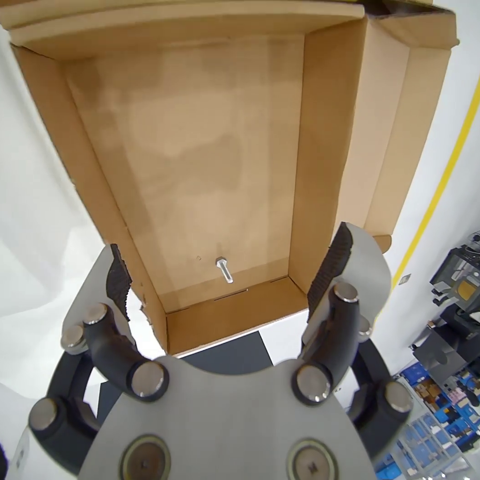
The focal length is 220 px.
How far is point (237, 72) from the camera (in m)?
0.187
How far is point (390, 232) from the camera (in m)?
0.425
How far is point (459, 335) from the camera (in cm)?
283.4
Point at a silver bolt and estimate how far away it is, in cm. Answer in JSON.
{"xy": [223, 269], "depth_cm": 28.6}
